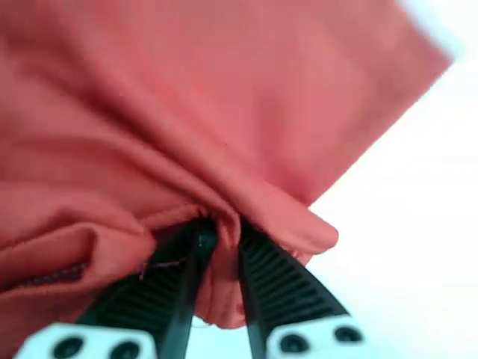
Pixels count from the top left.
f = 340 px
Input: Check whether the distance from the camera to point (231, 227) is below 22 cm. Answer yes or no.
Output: Yes.
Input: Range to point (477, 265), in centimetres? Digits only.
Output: 16.4
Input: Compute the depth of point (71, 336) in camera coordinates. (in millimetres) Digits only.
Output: 71
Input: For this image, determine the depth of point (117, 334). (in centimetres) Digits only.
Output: 7.1
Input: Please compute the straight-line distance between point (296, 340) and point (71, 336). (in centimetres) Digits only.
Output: 4.7
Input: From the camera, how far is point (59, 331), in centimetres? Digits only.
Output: 7.1
